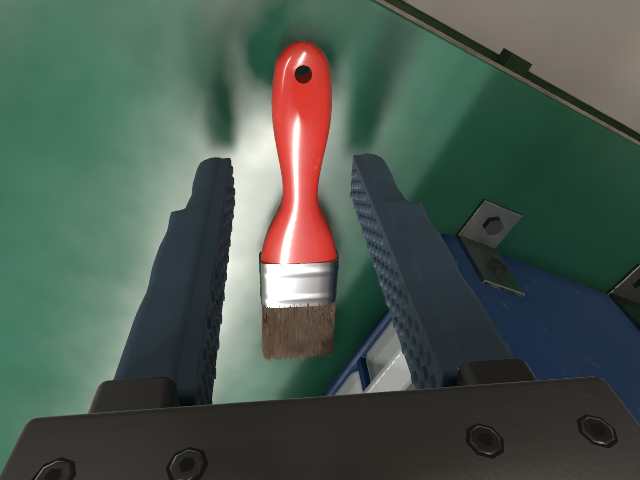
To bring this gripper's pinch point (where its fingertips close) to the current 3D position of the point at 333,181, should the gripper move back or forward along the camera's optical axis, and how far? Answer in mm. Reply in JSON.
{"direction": "forward", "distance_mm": 25}

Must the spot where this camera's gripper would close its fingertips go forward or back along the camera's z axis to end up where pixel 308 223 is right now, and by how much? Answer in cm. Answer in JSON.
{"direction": "forward", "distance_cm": 2.5}

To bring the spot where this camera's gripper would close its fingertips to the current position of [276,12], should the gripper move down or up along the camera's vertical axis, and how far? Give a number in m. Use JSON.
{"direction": "up", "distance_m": 0.053}

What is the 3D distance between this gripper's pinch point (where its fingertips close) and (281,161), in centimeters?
1.2

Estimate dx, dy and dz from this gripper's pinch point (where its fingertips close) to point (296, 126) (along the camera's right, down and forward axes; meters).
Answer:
(0.001, -0.018, -0.001)

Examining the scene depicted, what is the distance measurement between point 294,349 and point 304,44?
5.84 inches

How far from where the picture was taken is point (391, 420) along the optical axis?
6.0cm

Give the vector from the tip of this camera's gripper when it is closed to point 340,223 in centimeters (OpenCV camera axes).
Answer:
(1.9, 1.5, 3.8)

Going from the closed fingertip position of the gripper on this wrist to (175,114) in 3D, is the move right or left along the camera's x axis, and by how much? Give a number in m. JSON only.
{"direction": "left", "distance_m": 0.043}

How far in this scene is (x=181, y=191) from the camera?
18.8 centimetres

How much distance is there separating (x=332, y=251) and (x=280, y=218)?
0.029m

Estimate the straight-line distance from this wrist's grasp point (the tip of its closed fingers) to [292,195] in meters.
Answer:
0.017

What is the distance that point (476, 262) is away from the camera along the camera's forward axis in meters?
0.197

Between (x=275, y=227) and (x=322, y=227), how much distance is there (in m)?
0.020

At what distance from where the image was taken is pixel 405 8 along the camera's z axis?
2.205ft

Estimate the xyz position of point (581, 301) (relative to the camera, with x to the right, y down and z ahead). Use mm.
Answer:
(127, 30, 222)

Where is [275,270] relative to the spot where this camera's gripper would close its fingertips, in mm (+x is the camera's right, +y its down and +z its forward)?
(-10, 36, 36)

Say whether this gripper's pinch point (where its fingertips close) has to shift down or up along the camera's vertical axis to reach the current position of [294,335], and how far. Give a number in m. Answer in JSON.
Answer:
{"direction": "down", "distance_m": 0.071}

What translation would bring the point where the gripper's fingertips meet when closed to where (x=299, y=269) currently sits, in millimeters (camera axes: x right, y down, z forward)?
(1, 36, 37)

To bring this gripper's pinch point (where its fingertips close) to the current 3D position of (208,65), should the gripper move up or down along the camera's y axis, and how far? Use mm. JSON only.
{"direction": "up", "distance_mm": 38}
